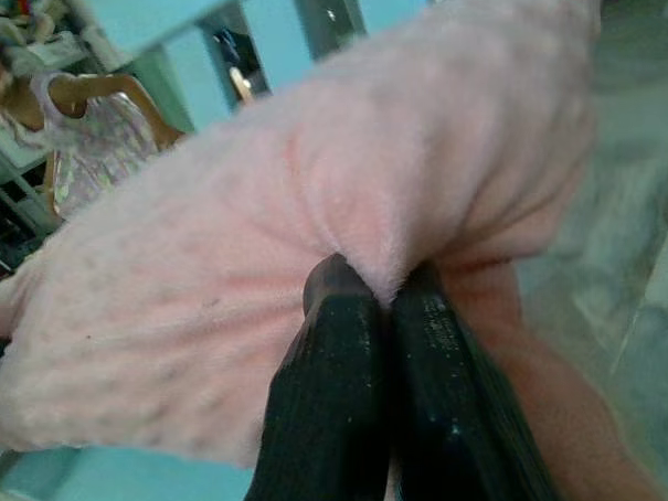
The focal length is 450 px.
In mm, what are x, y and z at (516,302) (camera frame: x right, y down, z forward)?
(45, 13, 112)

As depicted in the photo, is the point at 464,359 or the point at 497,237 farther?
the point at 497,237

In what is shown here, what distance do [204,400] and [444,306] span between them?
75mm

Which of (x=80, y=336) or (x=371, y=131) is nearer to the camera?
(x=371, y=131)

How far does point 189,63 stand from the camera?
379 mm

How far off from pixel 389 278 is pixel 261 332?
4.7 centimetres

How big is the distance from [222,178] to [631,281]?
0.97 meters

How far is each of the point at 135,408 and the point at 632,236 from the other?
1020mm

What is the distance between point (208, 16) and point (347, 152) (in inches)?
12.53

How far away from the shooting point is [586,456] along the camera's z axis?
7.9 cm

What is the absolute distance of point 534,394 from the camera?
0.09 m

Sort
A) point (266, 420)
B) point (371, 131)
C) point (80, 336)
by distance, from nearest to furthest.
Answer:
point (266, 420)
point (371, 131)
point (80, 336)

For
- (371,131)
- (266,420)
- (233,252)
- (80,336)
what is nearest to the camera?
(266,420)

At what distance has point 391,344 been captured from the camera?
0.07 m

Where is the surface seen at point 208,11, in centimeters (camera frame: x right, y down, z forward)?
(-9.8, -18.6, 34.5)

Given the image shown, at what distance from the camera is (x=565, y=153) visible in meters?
0.12

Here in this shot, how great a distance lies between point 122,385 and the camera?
0.13 meters

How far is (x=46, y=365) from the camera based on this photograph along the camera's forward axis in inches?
6.05

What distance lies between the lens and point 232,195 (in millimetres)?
122

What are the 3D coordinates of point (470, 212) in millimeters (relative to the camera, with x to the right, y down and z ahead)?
(30, -8, 98)

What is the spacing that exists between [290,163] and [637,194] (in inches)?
40.45

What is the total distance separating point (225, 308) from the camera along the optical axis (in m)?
0.12
